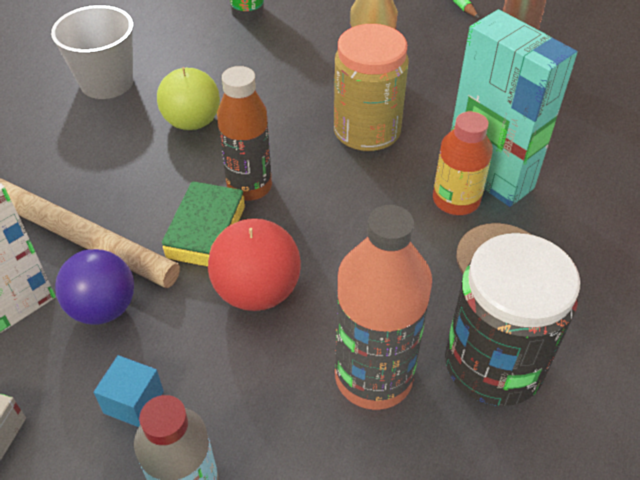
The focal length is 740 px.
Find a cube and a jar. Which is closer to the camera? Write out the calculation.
Cube: at (127, 389), depth ≈ 58.7 cm
Jar: at (370, 86), depth ≈ 74.4 cm
Compare the depths: 58.7 < 74.4
Closer: cube
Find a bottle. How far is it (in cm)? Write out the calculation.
Pixel: (463, 165)
Edges: (439, 157), (488, 168)
Apparent size = √((488 - 439)² + (168 - 157)²) = 50 px
Actual size ≈ 4.8 cm
Distance = focal length × actual size / apparent size = 740 × 4.8 / 50 = 71.0 cm
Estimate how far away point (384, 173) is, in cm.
79.6
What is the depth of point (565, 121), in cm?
85.2
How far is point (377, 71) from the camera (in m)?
0.734
